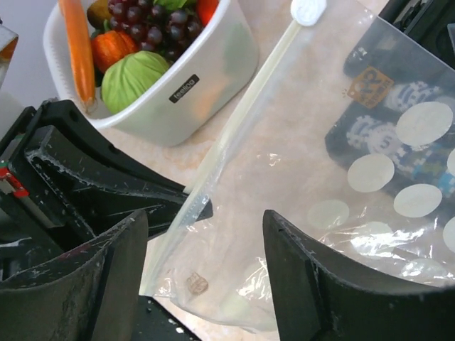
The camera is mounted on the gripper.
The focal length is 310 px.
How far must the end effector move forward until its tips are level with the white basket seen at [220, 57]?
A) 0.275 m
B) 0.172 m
A
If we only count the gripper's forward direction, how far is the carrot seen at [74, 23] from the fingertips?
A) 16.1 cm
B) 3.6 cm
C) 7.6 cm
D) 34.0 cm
D
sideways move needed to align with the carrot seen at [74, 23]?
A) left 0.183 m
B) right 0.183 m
A
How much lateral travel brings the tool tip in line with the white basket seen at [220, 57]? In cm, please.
Right 1.4 cm
